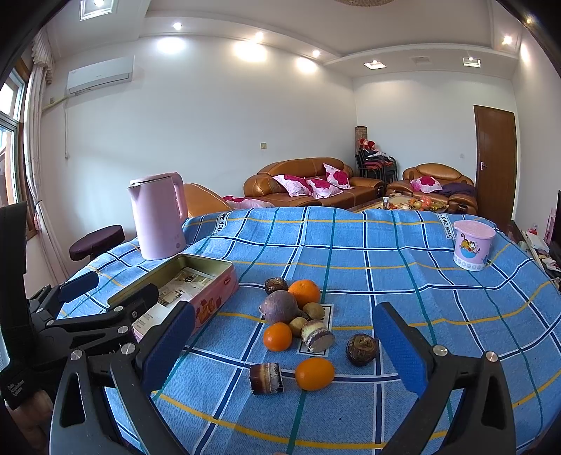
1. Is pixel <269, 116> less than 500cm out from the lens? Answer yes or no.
Yes
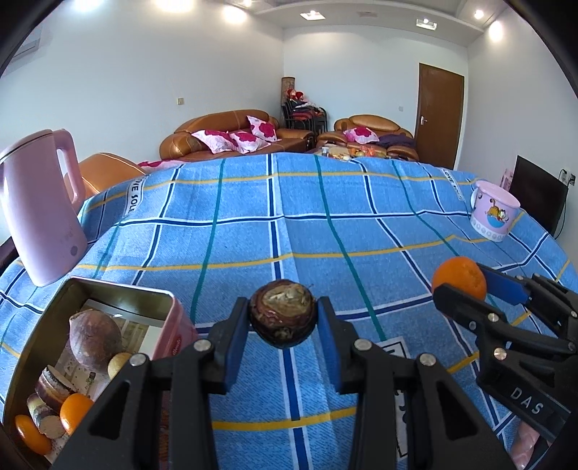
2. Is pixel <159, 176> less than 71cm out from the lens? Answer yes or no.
Yes
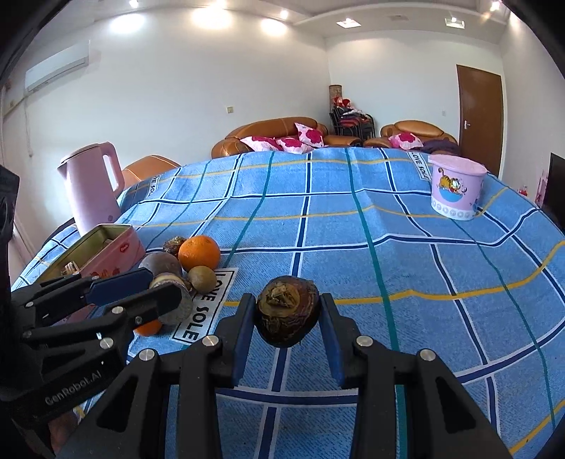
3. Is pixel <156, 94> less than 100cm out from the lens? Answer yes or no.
No
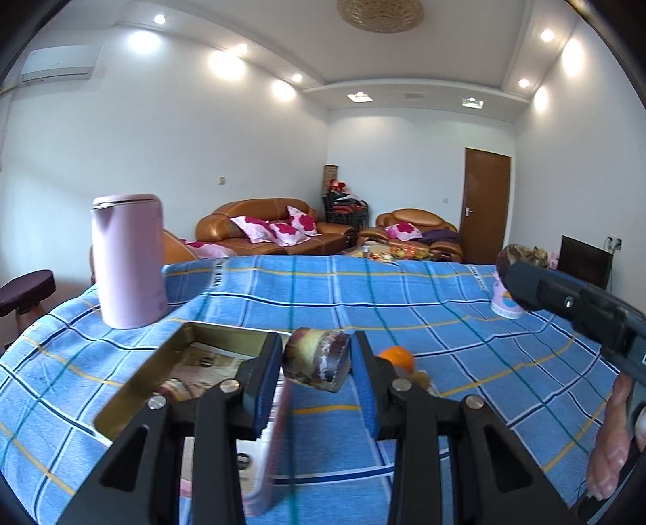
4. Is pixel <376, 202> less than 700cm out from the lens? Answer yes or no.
Yes
